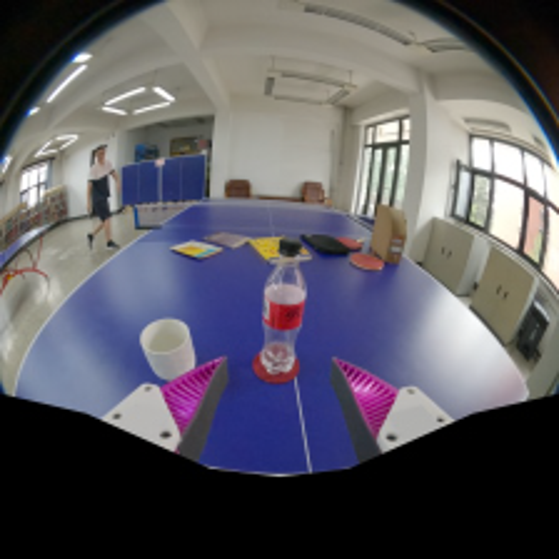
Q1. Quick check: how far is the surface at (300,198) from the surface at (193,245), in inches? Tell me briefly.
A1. Measured point to point, the surface at (300,198) and the surface at (193,245) are 236.0 in apart.

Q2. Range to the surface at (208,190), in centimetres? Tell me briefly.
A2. In camera coordinates, the surface at (208,190) has a depth of 602.1 cm.

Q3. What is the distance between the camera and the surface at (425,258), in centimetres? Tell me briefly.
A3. The surface at (425,258) sits 302.7 cm from the camera.

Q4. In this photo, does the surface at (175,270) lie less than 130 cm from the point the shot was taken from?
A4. yes

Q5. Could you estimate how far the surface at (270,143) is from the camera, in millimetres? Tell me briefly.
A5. From where the picture was taken, the surface at (270,143) is about 5506 mm away.

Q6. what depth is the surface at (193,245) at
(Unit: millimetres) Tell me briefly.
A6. The distance between the lens and the surface at (193,245) is 931 mm.

